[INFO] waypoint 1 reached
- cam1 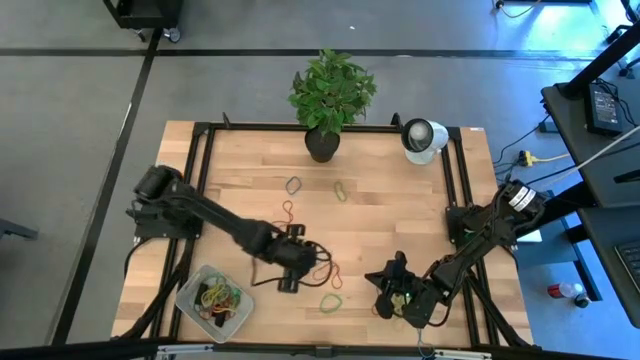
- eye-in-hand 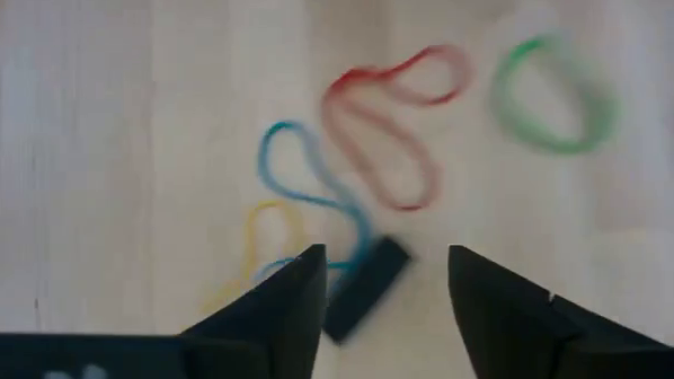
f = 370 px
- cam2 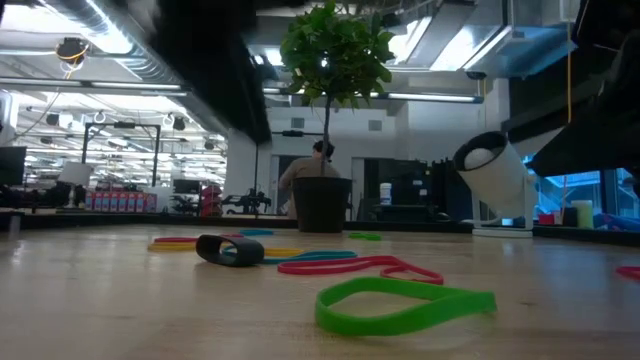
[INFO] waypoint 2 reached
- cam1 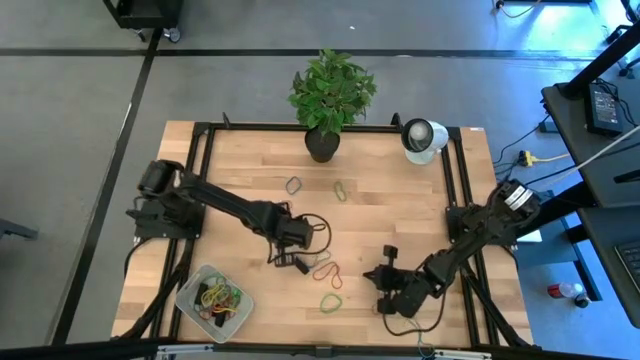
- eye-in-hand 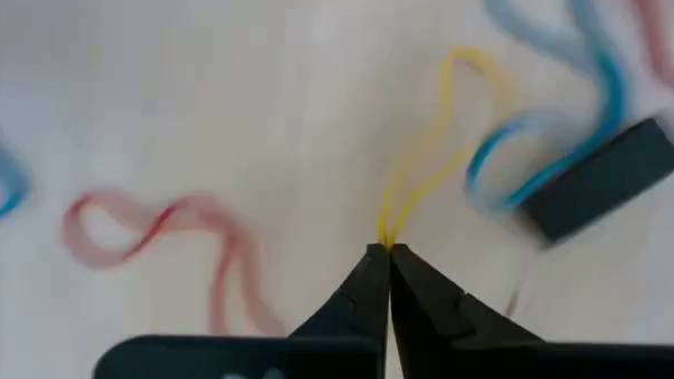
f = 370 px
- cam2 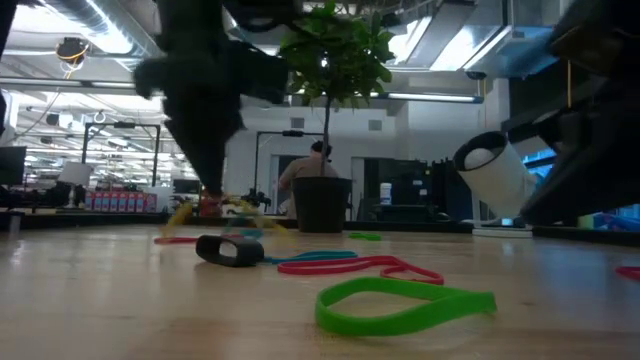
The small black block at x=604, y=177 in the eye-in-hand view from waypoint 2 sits 5 inches from the camera.
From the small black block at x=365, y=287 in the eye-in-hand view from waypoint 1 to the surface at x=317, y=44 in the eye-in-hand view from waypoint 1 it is 5 inches.
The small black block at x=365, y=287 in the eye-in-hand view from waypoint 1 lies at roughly 7 inches from the camera.
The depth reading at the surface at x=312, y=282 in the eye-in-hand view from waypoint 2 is 6 inches.
